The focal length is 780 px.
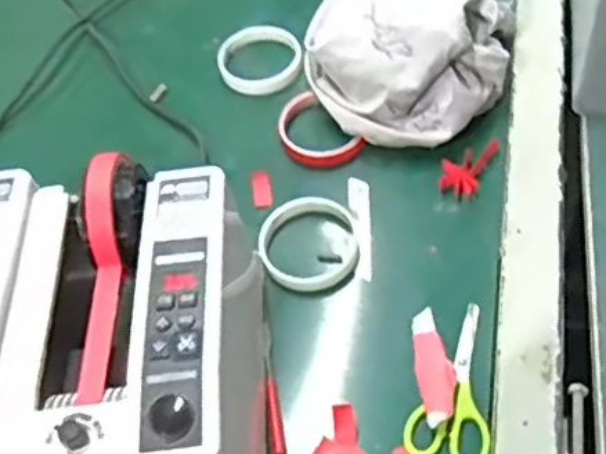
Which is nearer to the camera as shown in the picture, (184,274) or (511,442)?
(184,274)

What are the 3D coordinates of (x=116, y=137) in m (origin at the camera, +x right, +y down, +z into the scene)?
(-0.179, -0.086, 0.768)

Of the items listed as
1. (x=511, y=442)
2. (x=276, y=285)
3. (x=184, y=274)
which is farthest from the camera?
(x=276, y=285)

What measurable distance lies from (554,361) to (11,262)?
0.387 meters

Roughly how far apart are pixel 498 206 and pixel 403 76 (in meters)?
0.142

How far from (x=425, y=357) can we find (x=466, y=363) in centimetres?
3.3

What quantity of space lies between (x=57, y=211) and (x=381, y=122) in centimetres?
29.2

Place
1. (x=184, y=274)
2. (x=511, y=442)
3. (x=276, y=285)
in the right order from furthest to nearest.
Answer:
(x=276, y=285) → (x=511, y=442) → (x=184, y=274)

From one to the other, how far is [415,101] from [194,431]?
37.5cm

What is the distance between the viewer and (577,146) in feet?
2.362

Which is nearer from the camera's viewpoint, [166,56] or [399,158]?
[399,158]

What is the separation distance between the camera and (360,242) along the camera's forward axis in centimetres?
66.3

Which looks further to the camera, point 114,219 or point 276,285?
point 276,285

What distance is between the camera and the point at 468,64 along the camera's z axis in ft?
2.268

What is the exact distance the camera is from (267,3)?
862 millimetres

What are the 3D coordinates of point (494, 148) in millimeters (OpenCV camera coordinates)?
(173, -71, 694)

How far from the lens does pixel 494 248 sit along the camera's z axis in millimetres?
643

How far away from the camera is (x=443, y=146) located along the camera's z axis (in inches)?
27.47

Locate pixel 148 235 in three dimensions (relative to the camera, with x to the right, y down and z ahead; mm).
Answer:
(-101, 6, 523)

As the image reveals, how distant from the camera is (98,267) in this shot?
1.719 feet

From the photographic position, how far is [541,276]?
24.23 inches

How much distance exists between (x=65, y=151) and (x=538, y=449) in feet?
1.672

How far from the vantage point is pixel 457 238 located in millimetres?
652
